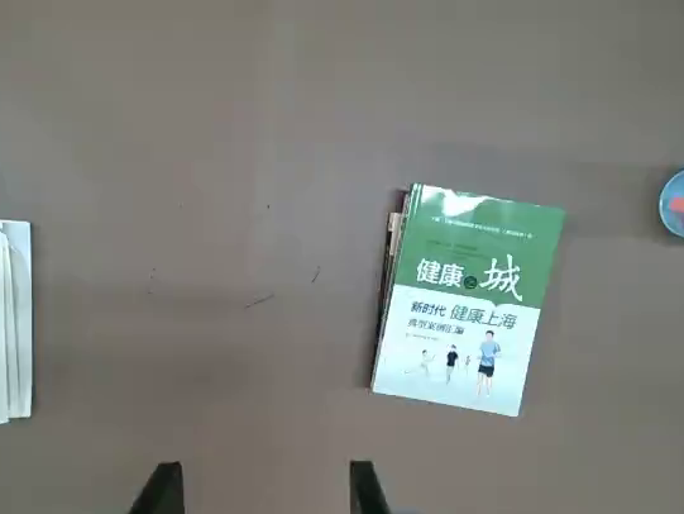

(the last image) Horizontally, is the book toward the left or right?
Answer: right
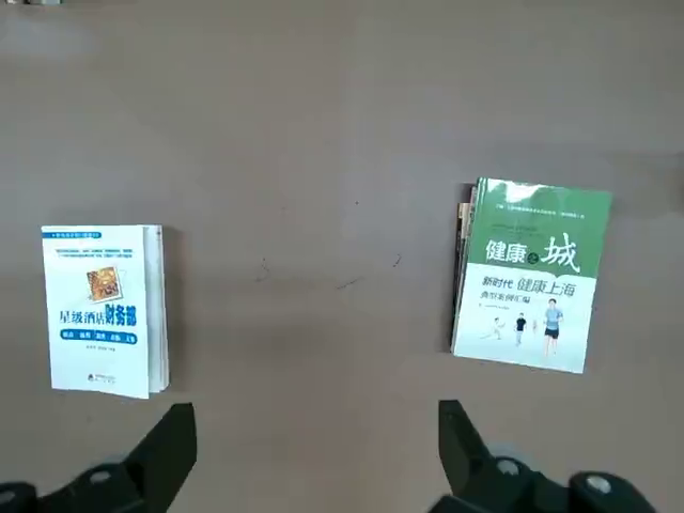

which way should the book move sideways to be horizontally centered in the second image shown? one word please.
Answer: right
